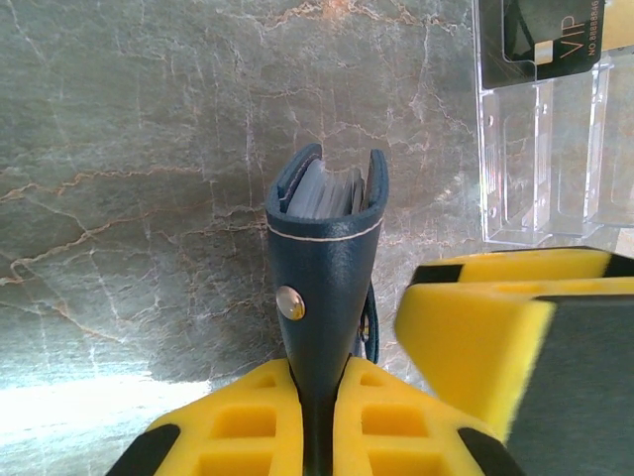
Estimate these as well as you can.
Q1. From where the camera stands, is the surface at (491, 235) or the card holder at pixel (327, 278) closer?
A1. card holder at pixel (327, 278)

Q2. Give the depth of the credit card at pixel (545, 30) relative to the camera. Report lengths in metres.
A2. 0.205

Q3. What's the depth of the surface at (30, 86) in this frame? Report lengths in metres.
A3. 0.097

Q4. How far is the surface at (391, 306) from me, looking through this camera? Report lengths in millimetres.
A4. 212

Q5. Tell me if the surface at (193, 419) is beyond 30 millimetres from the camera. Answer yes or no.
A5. yes

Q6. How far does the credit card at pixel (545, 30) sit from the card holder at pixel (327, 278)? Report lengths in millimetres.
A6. 218

